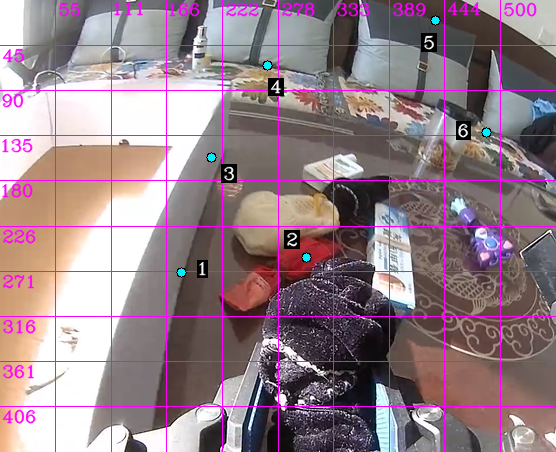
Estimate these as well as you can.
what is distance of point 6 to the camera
1.187 metres.
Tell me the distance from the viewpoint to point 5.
1.159 metres.
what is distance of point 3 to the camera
0.346 metres.
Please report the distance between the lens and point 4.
1.185 metres.
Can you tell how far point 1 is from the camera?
0.268 metres.
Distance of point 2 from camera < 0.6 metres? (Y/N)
Y.
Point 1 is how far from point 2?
0.111 metres.
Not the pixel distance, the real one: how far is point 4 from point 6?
0.989 metres.
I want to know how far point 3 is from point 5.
1.458 metres.
